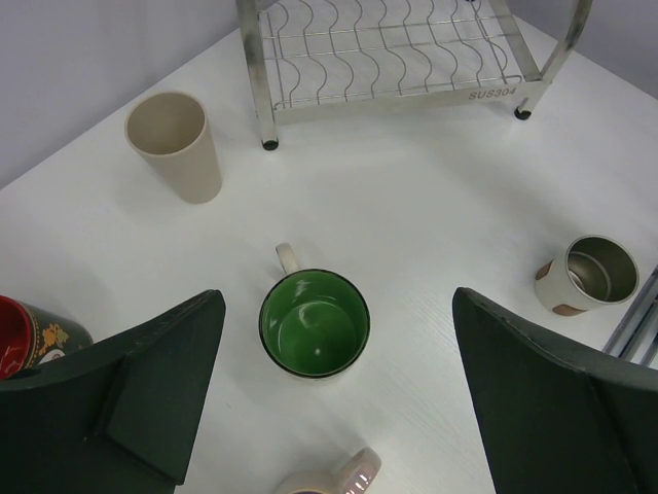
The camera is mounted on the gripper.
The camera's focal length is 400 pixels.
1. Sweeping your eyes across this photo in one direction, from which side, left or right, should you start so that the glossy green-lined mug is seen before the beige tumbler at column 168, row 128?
Right.
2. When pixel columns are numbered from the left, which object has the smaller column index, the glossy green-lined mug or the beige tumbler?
The beige tumbler.
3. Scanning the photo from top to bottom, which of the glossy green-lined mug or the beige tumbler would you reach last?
The glossy green-lined mug.
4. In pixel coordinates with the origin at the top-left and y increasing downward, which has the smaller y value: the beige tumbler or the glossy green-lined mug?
The beige tumbler.
